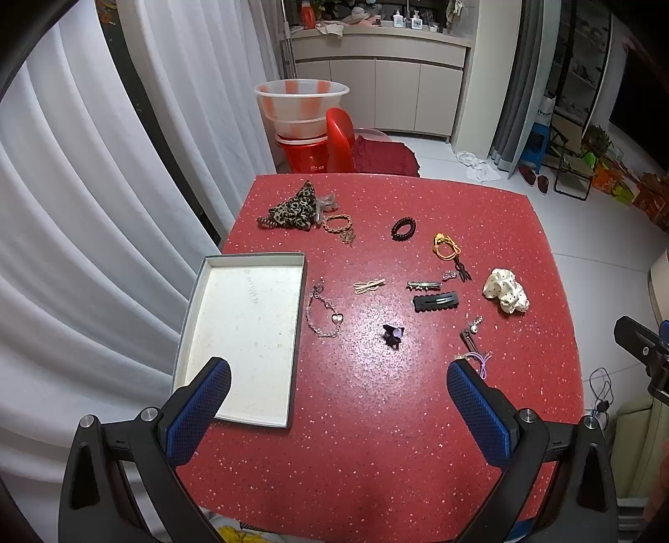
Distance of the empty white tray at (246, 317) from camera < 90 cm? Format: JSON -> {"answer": true}
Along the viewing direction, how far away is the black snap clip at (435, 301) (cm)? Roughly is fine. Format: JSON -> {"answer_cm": 42}
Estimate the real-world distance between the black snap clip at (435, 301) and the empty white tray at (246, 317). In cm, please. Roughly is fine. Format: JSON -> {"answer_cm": 33}
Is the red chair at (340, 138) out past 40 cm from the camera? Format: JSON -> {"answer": true}
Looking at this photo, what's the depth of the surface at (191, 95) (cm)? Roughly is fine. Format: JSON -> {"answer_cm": 48}
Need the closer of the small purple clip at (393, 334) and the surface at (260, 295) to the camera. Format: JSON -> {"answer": "small purple clip at (393, 334)"}
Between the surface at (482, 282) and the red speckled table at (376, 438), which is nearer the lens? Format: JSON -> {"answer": "red speckled table at (376, 438)"}
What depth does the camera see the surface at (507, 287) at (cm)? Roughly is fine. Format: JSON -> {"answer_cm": 38}
